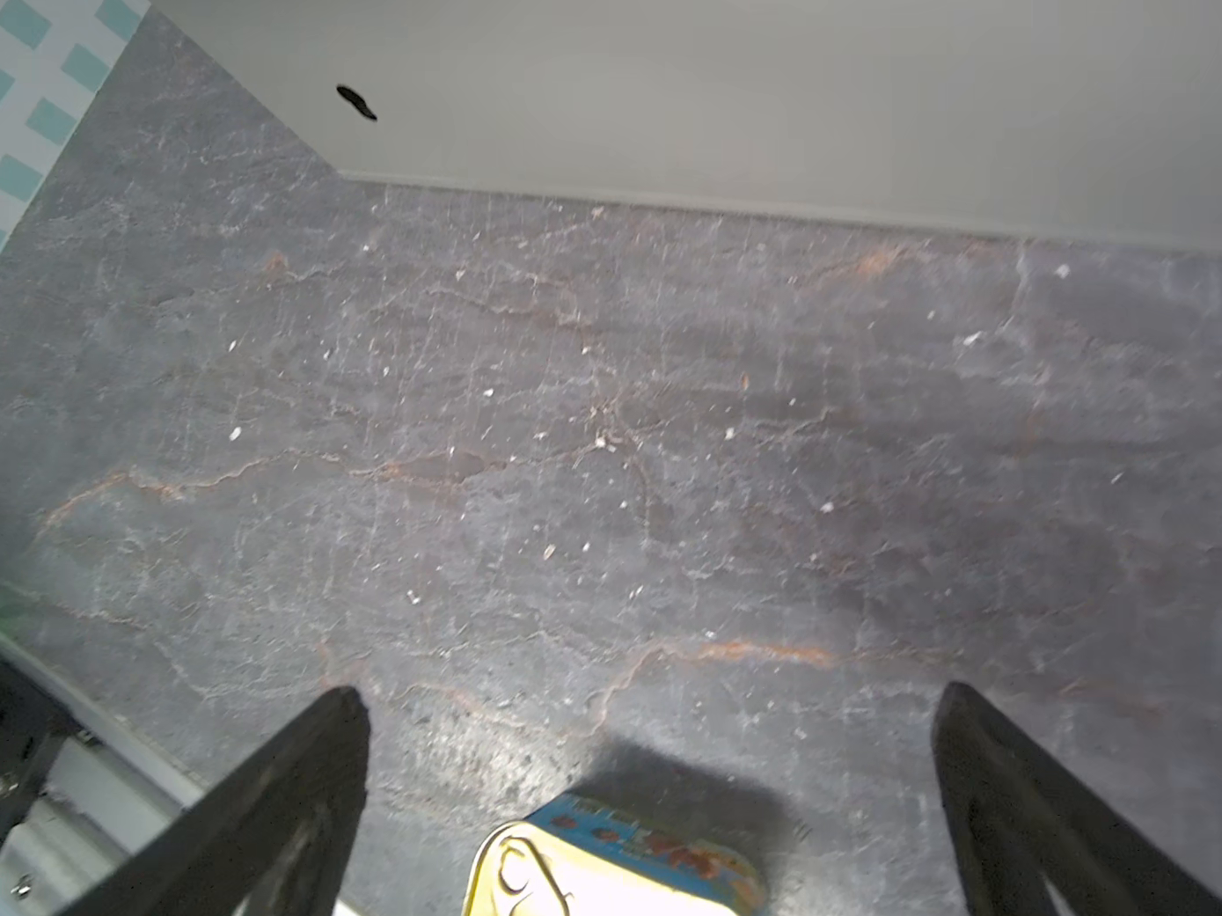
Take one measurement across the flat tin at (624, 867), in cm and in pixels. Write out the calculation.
Real size ≈ 10.2 cm
Opposite edges: (472, 867), (757, 867)
Size in the image = 757 - 472 = 285 px
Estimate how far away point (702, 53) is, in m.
0.220
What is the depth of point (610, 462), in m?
0.289
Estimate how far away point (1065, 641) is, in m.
0.219
